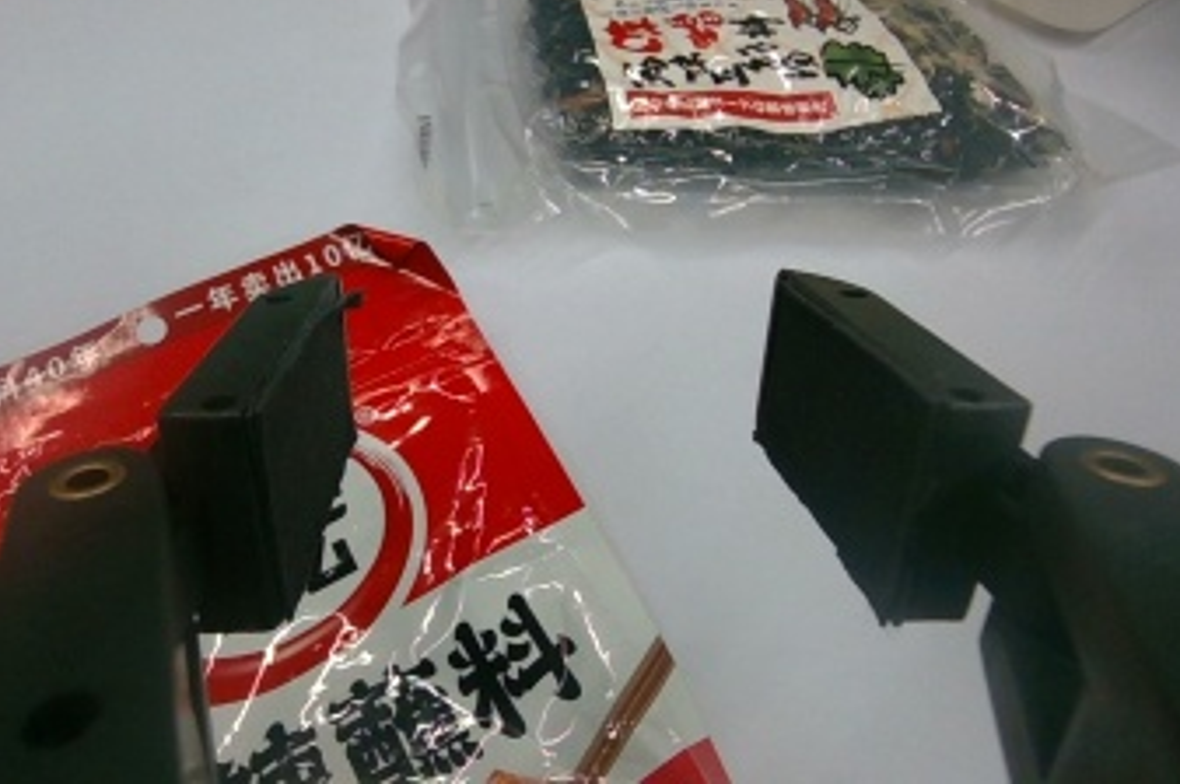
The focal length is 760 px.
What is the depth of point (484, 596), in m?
0.18
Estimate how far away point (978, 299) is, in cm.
25.4
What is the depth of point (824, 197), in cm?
26.0
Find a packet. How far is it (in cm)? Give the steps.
Position in the image: (621, 85)
Endpoints: (400, 87), (1054, 103)
Span in pixels = sqrt((1054 - 400)^2 + (103 - 87)^2) = 654 px
Actual span ≈ 25.8 cm
Distance = focal length * actual span / span in pixels = 760 * 25.8 / 654 = 30.0 cm
